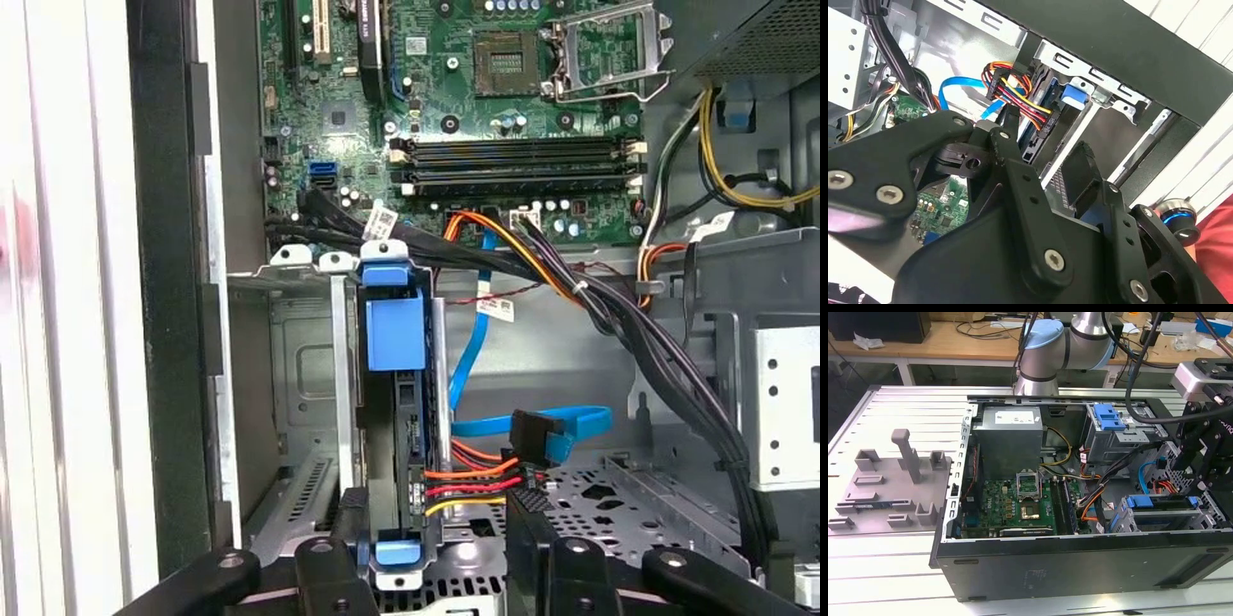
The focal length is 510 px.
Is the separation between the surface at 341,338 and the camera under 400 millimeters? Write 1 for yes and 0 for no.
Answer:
1
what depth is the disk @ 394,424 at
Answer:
It's 195 millimeters away.
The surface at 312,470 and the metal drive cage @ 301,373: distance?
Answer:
The distance is about 66 millimeters.
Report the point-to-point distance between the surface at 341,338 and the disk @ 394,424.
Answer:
That's roughly 39 millimeters.
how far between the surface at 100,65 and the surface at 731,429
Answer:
About 431 millimeters, straight-line.
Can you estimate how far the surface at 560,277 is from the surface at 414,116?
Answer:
About 142 millimeters.
